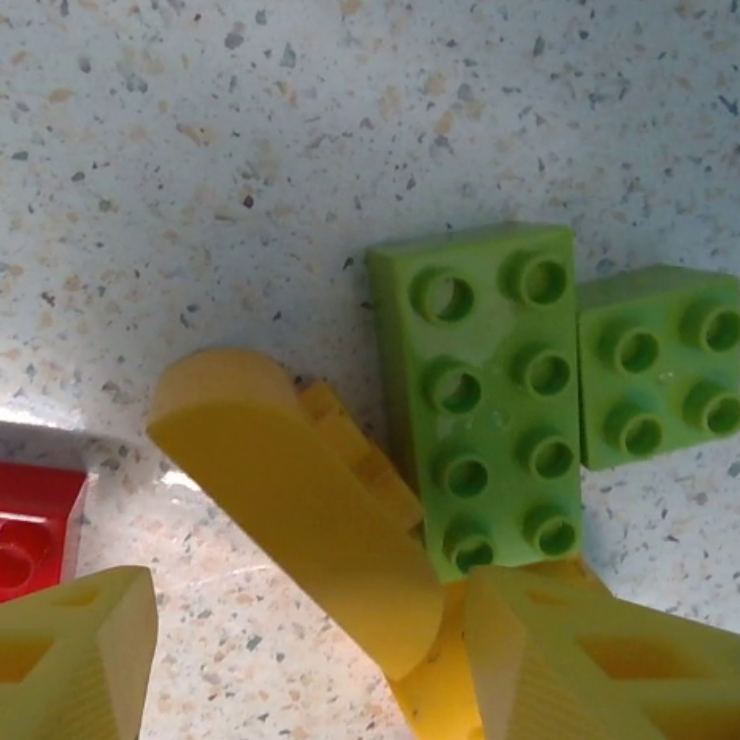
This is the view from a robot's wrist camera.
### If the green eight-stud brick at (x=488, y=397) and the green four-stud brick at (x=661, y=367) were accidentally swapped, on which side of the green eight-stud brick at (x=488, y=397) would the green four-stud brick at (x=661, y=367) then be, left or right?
Left

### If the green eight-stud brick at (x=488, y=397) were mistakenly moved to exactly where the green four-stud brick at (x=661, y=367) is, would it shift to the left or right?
Right

